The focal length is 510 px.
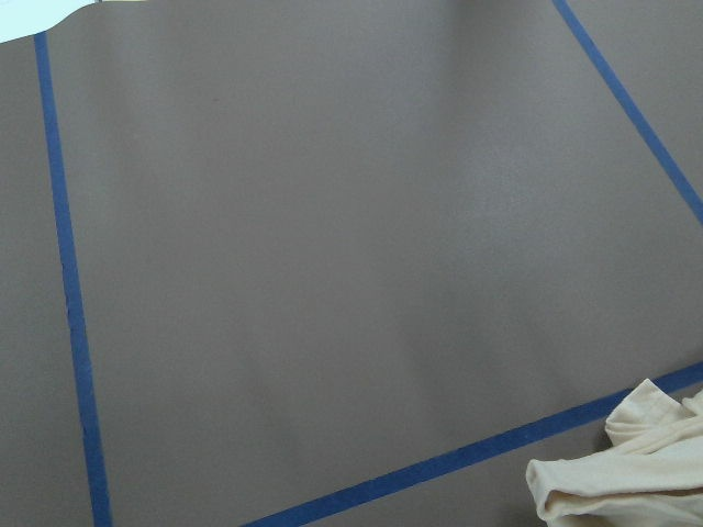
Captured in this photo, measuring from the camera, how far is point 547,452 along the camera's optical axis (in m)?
0.281

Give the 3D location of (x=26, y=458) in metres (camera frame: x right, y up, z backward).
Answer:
(-0.186, -0.110, -0.291)

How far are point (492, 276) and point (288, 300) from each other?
0.129 m

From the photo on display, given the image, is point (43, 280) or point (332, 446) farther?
point (43, 280)

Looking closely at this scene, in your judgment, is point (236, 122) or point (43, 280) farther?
point (236, 122)

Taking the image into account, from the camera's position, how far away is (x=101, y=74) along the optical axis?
39.1cm

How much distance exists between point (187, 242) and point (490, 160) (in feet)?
0.694

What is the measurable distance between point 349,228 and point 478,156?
0.104 metres

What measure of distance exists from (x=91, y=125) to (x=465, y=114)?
272 millimetres

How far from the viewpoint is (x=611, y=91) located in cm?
36.8

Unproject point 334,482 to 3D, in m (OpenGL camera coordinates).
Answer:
(-0.010, -0.118, -0.280)

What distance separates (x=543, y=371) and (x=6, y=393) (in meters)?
0.319

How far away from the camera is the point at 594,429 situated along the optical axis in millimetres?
284

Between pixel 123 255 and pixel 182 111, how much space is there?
11.7 cm

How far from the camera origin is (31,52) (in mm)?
402

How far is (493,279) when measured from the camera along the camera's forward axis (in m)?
0.319

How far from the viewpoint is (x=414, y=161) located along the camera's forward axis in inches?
13.89

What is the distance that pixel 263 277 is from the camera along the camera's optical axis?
0.326 m

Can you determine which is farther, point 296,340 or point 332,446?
point 296,340

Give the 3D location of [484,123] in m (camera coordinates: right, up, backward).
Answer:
(0.094, 0.101, -0.362)

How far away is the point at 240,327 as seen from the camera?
31.4 cm

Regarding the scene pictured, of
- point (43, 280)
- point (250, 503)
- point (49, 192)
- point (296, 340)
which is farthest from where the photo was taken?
point (49, 192)

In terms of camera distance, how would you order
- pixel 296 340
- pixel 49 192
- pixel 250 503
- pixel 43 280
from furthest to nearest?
pixel 49 192
pixel 43 280
pixel 296 340
pixel 250 503
